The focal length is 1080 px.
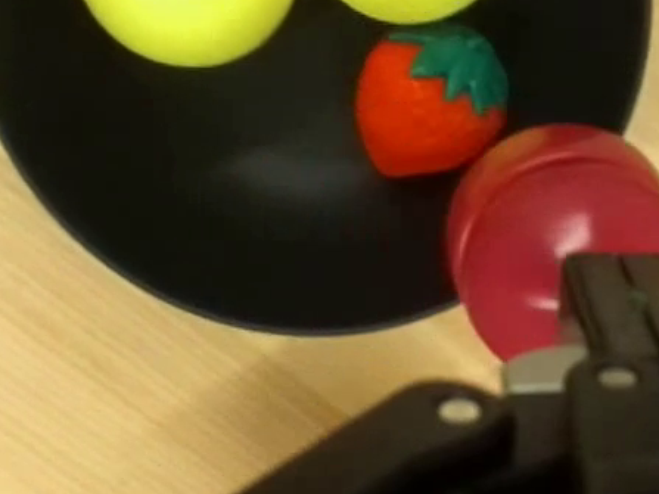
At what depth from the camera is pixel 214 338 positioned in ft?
1.181

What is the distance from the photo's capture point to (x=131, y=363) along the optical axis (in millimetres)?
362

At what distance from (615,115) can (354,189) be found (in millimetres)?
90

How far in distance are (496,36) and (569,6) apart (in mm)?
28

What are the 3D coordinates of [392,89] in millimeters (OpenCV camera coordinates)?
(18, -43, 302)

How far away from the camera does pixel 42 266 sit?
35.9cm

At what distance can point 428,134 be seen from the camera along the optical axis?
0.302m

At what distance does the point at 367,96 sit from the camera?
31.0cm

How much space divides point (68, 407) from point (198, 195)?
0.088 meters

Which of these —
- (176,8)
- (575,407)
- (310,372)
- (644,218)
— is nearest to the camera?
(575,407)

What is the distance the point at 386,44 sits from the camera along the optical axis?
12.12 inches

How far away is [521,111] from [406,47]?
3.8cm

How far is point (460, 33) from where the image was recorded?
0.305 metres

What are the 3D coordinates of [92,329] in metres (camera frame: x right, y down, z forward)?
(-0.076, 0.027, 0.361)

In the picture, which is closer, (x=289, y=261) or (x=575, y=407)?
(x=575, y=407)

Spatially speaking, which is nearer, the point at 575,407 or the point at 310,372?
the point at 575,407

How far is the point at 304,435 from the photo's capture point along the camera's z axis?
36.7cm

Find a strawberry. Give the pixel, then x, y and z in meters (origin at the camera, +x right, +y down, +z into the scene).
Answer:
(428,108), at (0.028, -0.038, 0.299)
